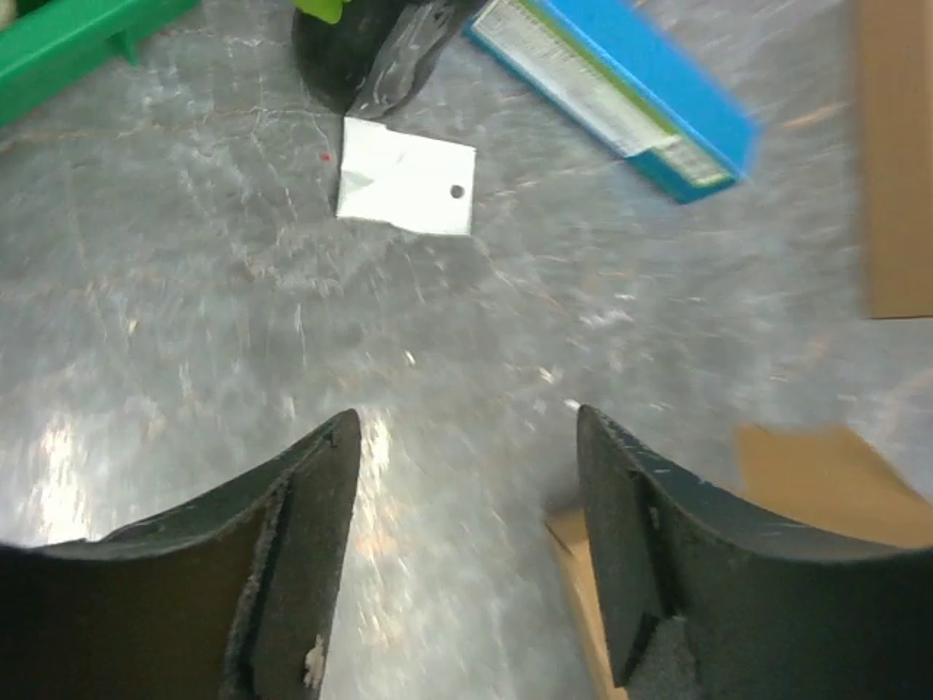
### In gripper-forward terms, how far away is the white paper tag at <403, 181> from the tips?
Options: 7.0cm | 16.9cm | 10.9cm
16.9cm

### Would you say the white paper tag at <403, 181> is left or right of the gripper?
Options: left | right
left

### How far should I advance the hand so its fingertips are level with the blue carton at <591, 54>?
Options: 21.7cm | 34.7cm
21.7cm

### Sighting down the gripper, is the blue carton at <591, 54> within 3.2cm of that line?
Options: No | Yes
No

